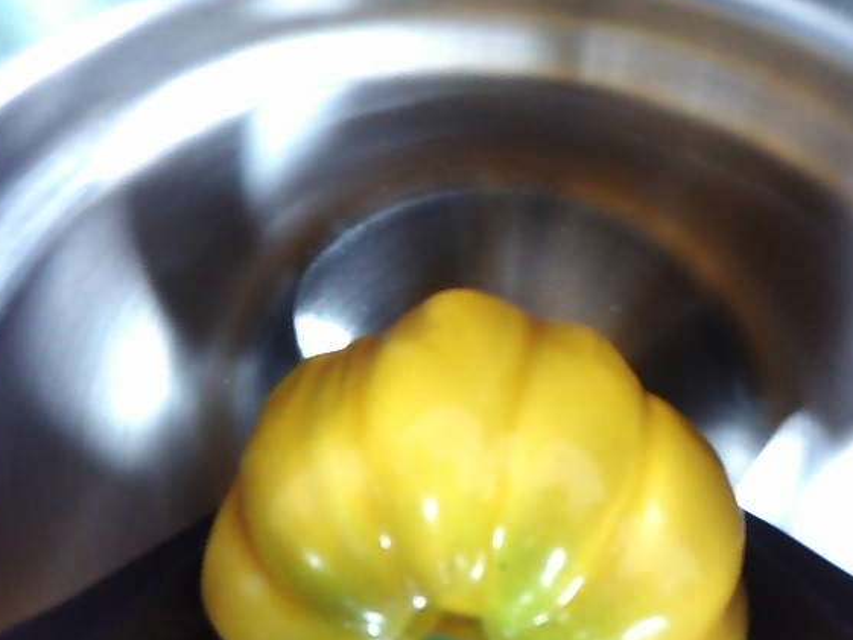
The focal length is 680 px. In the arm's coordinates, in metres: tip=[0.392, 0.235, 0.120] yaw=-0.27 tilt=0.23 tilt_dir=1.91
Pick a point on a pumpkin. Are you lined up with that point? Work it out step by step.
Pumpkin: at (479, 522)
Going straight down, the gripper lands at: (481, 515)
Offset right in the image ≈ 0.005 m
Offset up in the image ≈ 0.020 m
Image right, in the arm's axes = (cos(yaw), sin(yaw)) = (cos(-0.27), sin(-0.27)) = (0.964, -0.267)
Image up, in the arm's axes = (-sin(yaw), cos(yaw)) = (0.267, 0.964)
Move = offset right × image right + offset up × image up = 0.005 × (0.964, -0.267) + 0.020 × (0.267, 0.964) = (0.010, 0.018) m
Goal = tip + move = (0.392, 0.235) + (0.010, 0.018) = (0.402, 0.253) m
Length of the move = √(0.010² + 0.018²) = 0.021 m
Lined up (within 0.02 m)? 0.021 ≥ 0.02, so no
